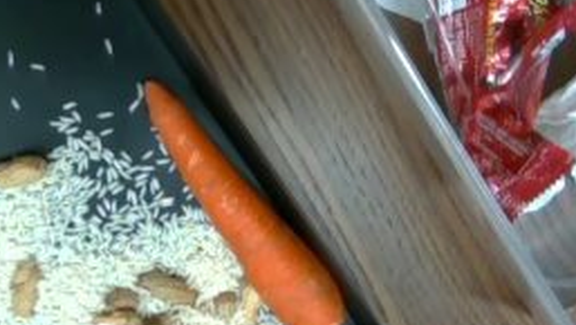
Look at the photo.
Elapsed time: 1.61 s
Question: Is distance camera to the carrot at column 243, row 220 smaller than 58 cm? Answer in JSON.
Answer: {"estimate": true}

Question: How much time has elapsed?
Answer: The elapsed time is 1.61 s.

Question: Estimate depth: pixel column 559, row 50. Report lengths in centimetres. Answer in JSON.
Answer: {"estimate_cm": 32.3}

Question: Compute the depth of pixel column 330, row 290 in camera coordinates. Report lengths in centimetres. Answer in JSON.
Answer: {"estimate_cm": 32.0}

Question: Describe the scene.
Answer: Loose white grains that look like rice are spread over a dark surface, with unshelled peanuts among them and an orange carrot lying along the edge. A strip of brown wood grain runs diagonally through the middle. On the right, behind a clear plastic edge, there are shiny red wrappers and some crumpled clear plastic.

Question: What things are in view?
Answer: A carrot, white rice, peanuts in their shells, a dark tray-like surface, brown wood grain, red wrappers and clear plastic are in view.

